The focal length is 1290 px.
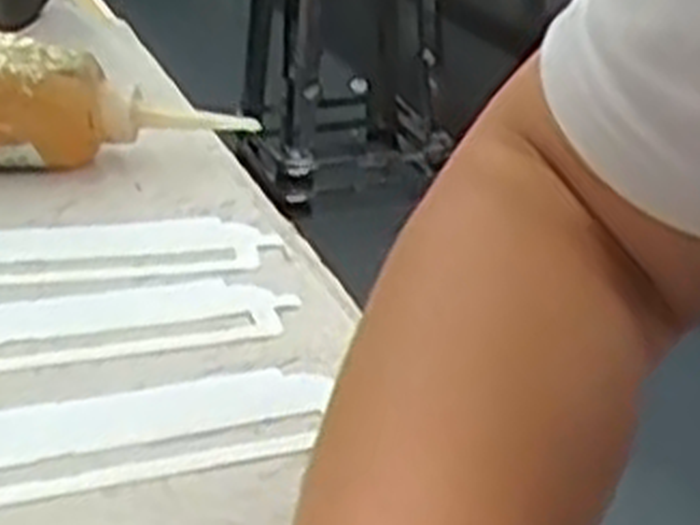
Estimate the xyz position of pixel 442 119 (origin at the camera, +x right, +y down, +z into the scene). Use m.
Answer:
(0.148, -0.230, 2.061)

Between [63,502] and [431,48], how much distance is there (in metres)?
1.700

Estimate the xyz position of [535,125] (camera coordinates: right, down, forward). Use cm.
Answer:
(4.8, -3.6, 33.5)

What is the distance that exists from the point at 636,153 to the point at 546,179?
0.031m

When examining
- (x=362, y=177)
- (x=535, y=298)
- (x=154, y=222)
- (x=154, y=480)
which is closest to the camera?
(x=535, y=298)

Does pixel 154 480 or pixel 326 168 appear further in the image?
pixel 326 168

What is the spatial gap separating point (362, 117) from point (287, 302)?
72.64 inches

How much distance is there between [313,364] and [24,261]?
0.145 m

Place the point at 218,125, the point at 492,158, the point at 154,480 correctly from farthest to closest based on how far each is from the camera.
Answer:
the point at 218,125, the point at 154,480, the point at 492,158

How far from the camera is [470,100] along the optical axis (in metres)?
2.076

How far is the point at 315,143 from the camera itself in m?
2.175

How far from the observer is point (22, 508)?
1.234 feet

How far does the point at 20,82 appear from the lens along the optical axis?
579 millimetres

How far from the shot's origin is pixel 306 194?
6.929 feet

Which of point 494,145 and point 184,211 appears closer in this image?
point 494,145

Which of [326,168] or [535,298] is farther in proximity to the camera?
[326,168]

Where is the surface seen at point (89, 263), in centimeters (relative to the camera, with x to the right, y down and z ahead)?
(-10.6, 0.0, 51.9)

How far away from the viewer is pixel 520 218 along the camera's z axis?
0.322 meters

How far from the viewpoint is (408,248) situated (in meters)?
0.338

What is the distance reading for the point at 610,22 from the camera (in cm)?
31.0

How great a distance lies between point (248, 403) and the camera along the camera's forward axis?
42.6cm

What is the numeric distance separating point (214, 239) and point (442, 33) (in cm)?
152.1

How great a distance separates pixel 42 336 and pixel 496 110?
203 millimetres
